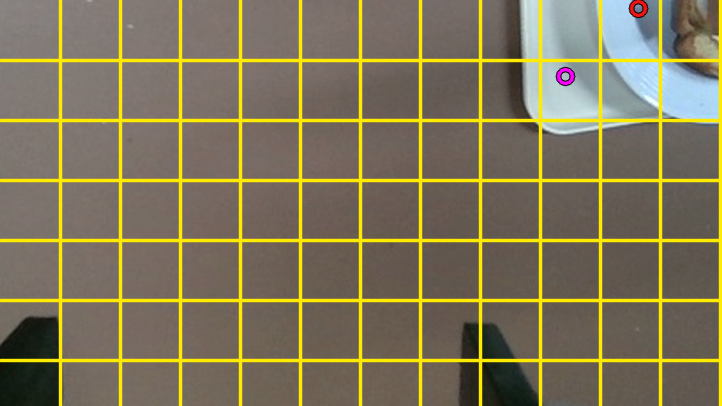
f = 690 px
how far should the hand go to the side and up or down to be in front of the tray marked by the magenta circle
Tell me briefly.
Correction is 20.9 centimetres right and 5.1 centimetres up.
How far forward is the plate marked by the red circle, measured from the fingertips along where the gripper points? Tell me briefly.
35.4 centimetres more.
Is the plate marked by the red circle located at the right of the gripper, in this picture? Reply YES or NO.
YES
